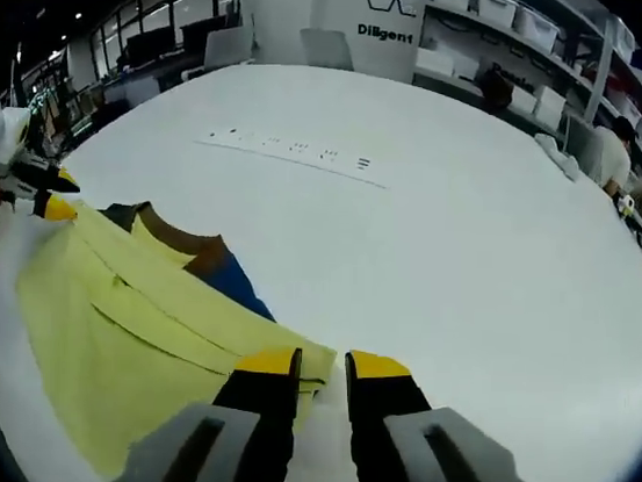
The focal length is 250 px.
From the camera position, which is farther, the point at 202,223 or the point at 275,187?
the point at 275,187

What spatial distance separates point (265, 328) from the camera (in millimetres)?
129

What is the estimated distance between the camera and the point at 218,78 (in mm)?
617

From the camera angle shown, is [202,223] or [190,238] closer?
[190,238]

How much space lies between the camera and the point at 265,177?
25.9 centimetres

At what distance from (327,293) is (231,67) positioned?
99.1cm

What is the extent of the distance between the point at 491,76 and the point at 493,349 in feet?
6.752

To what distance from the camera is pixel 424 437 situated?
48 millimetres

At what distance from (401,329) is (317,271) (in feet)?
0.248

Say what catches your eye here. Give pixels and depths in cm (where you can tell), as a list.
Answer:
- round white table [454, 250]: 20.6 cm
- long white strip [291, 151]: 29.6 cm
- yellow garment [129, 319]

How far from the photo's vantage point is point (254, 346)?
121 millimetres

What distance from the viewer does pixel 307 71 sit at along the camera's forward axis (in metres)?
0.651

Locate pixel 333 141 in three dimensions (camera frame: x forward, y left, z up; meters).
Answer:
(0.321, -0.018, 0.139)

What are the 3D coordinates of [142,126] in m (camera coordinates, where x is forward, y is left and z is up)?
(0.386, 0.390, 0.251)

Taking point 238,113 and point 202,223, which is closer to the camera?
point 202,223

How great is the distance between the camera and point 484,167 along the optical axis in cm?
32.2

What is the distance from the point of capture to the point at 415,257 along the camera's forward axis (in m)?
0.199

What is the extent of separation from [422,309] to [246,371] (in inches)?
5.32
